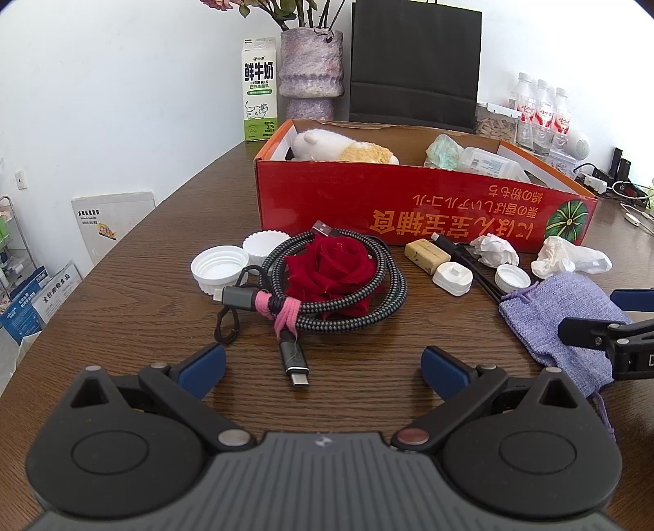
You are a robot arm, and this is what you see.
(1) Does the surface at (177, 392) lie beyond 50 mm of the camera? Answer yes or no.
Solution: yes
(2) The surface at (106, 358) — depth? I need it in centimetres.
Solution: It's roughly 15.0 cm from the lens.
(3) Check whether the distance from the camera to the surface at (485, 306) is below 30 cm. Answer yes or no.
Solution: yes
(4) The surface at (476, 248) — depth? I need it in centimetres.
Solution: Depth: 23.2 cm.
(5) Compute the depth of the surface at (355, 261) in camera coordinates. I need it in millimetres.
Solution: About 179 mm from the camera.
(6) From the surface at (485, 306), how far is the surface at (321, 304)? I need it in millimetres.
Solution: About 119 mm, straight-line.
